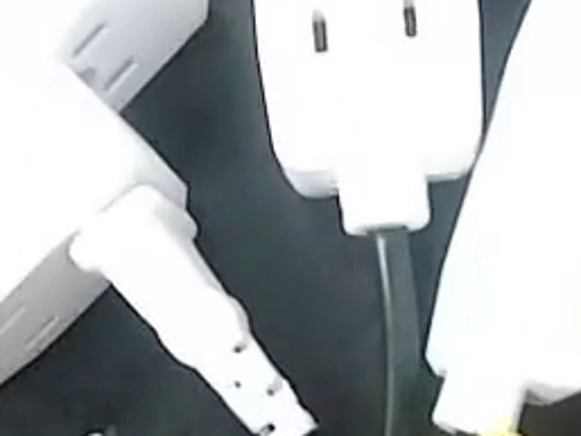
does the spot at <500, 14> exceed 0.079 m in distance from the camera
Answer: yes
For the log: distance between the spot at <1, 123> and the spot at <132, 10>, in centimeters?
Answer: The actual distance between the spot at <1, 123> and the spot at <132, 10> is close to 3.0 cm.
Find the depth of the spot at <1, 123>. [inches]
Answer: The spot at <1, 123> has a depth from the camera of 5.4 in.
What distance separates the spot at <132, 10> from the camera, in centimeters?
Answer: From where the picture was taken, the spot at <132, 10> is about 15.6 cm away.
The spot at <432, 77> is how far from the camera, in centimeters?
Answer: Looking through the camera, the spot at <432, 77> is about 14.1 cm away.
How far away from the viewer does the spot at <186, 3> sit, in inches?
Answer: Relative to the camera, the spot at <186, 3> sits at a depth of 6.4 in.
